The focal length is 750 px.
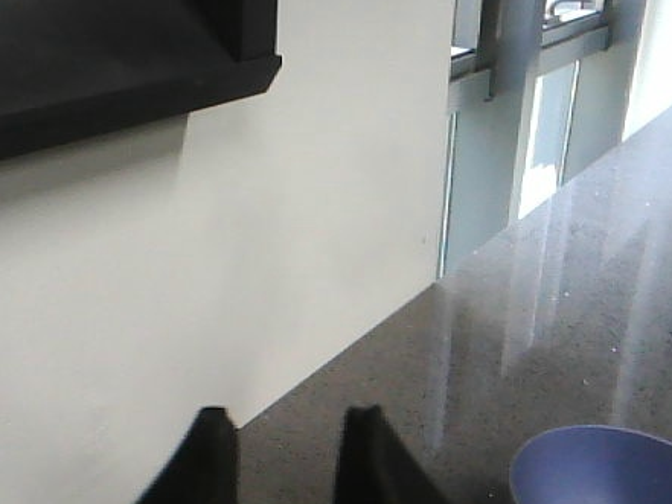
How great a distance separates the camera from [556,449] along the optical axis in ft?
1.819

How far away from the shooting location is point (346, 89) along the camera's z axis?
2.105ft

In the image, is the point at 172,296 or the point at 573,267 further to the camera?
the point at 573,267

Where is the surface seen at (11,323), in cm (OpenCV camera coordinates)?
(-18.4, 4.1, 41.9)

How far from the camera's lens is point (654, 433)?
664 mm

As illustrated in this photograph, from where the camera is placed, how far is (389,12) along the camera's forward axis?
66.7cm

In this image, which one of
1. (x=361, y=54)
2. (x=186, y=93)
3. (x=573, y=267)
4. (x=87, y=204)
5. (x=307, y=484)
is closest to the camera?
(x=186, y=93)

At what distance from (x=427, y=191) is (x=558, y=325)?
0.200 m

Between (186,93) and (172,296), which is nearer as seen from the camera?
(186,93)

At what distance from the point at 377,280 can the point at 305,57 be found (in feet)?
0.917

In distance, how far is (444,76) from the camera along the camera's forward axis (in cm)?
79.0

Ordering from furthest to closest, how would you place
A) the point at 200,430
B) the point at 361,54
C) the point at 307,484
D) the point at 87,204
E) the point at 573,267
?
1. the point at 573,267
2. the point at 361,54
3. the point at 307,484
4. the point at 87,204
5. the point at 200,430

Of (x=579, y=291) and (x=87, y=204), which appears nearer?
(x=87, y=204)

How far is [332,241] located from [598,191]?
2.215 ft

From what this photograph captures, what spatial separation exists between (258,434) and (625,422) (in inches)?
12.58

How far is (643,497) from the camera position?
1.822ft

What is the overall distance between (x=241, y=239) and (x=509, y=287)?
429mm

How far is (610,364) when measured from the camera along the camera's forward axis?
2.497 feet

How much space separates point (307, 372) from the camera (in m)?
0.713

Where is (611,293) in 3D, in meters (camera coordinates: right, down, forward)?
(0.319, 0.048, 0.897)

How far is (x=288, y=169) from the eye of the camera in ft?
1.983

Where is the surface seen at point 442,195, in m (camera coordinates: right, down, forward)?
(0.121, -0.064, 0.866)

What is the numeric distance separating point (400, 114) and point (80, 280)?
1.260 ft
